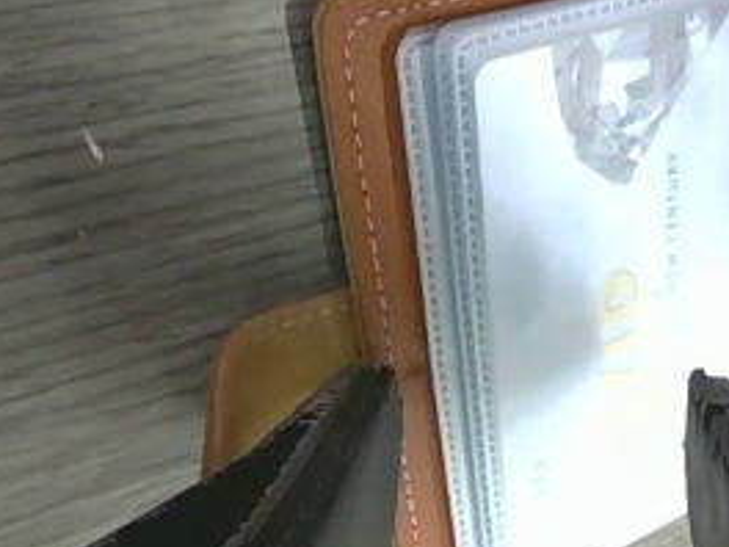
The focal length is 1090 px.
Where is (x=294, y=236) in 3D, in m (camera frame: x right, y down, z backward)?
(-0.009, -0.005, -0.145)

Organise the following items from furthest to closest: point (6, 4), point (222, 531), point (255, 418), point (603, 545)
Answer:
point (603, 545), point (255, 418), point (6, 4), point (222, 531)

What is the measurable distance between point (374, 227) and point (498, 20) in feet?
0.102

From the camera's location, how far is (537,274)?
15.1 centimetres

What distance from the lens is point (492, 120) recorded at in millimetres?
139

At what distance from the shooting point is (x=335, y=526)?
0.361 feet

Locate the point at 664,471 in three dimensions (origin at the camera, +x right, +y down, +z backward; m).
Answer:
(0.050, 0.033, -0.176)

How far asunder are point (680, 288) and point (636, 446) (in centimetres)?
2.8

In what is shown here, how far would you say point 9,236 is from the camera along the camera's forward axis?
132mm

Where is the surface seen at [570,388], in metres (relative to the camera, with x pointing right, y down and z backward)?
(0.031, 0.017, -0.161)

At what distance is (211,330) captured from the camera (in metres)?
0.146

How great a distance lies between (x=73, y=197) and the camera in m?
0.133

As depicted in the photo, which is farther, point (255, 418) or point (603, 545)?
point (603, 545)

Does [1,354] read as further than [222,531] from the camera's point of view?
Yes

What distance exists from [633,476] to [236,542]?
10.0 cm

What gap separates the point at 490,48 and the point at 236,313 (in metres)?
0.048

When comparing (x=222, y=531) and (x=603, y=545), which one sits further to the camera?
(x=603, y=545)

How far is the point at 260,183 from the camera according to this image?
0.141 meters

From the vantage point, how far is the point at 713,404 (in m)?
0.121

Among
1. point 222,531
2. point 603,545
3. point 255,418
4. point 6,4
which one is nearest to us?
point 222,531

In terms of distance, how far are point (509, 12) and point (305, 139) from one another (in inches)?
1.20

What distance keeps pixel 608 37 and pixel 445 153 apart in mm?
27

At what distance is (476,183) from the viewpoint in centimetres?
14.1
